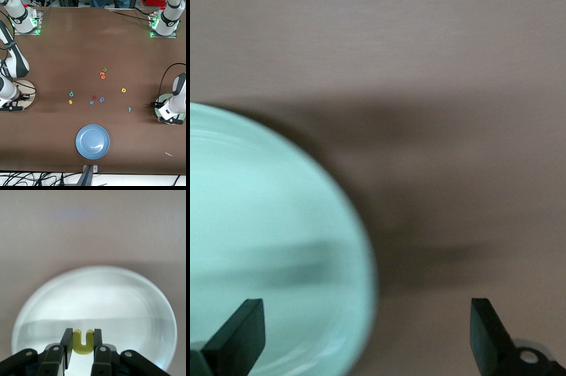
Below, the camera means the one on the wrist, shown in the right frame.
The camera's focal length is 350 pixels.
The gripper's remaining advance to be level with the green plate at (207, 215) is 29 millimeters.
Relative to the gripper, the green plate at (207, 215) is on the left.
